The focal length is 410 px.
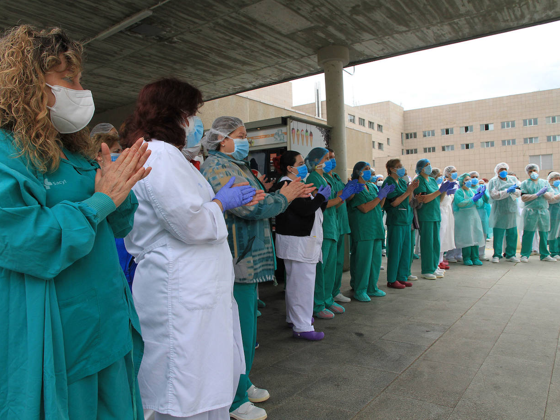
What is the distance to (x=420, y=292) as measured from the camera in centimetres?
587

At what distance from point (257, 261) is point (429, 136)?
188 ft

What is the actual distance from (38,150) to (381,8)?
20.5 ft

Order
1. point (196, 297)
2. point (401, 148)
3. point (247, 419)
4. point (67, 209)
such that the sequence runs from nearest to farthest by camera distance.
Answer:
point (67, 209) → point (196, 297) → point (247, 419) → point (401, 148)

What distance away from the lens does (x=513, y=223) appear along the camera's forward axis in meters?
8.51

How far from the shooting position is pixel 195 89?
2.12 meters

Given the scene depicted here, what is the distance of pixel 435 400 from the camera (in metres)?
2.69

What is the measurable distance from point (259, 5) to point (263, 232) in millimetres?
4657

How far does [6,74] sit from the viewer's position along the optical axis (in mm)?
1258

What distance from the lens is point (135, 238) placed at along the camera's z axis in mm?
1897

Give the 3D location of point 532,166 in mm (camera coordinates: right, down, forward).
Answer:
(5613, -974, 8872)

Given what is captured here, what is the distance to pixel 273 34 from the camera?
7222 mm

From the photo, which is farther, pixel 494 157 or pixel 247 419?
pixel 494 157

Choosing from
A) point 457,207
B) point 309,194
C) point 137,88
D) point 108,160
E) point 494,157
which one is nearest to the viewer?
point 108,160

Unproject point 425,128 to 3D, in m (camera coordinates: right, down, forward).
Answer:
(20.16, -11.24, 55.54)

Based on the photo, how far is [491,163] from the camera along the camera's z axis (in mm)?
48768

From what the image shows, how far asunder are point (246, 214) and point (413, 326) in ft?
8.71

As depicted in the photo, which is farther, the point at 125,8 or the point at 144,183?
the point at 125,8

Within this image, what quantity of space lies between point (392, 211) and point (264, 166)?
2.15 m

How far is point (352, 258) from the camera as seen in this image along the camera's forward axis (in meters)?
5.58

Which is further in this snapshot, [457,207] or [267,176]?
[457,207]

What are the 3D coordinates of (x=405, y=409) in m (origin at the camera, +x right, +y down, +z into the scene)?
(0.80, 1.28, 2.57)

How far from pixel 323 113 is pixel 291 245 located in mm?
38659
